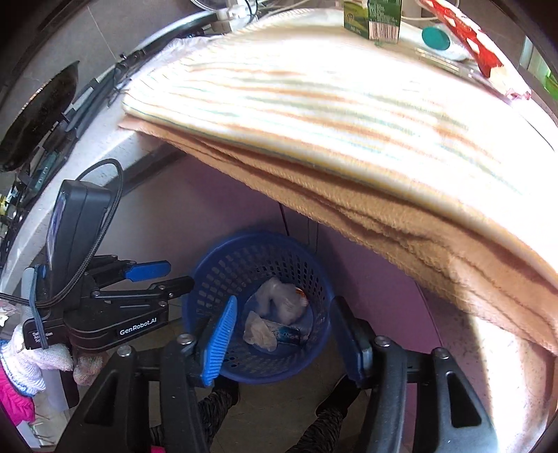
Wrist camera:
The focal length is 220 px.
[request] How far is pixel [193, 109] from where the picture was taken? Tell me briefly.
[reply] 13 cm from the camera.
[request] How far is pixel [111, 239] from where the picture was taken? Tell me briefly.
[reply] 25 cm from the camera.
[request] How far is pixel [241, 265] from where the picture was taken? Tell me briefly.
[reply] 44 cm from the camera.
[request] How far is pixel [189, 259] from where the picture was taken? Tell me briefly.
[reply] 41 cm from the camera.
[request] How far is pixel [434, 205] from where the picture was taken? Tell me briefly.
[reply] 7 cm from the camera.
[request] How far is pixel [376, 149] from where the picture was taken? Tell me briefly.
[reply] 8 cm from the camera.
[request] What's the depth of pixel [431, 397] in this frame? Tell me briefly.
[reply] About 5 cm.
